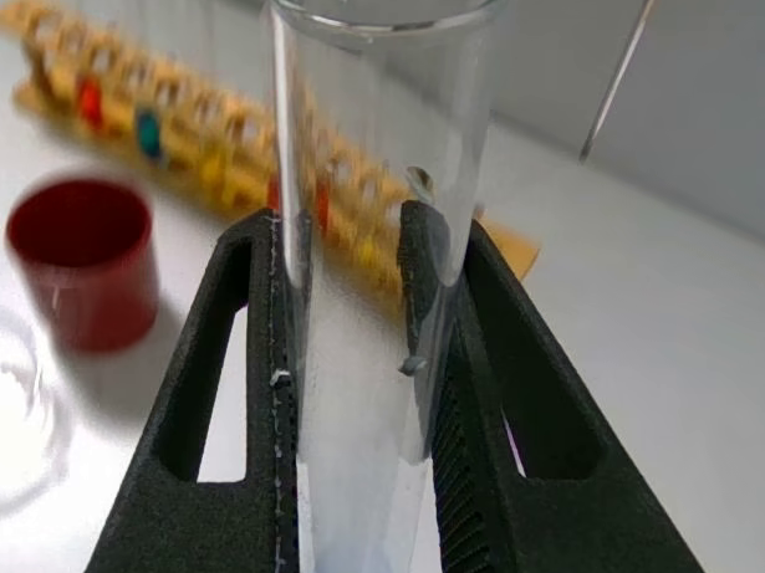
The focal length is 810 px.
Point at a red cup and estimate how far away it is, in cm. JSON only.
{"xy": [76, 223], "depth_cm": 49.1}
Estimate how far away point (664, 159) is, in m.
0.581
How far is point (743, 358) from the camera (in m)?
0.514
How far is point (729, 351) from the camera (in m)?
0.518
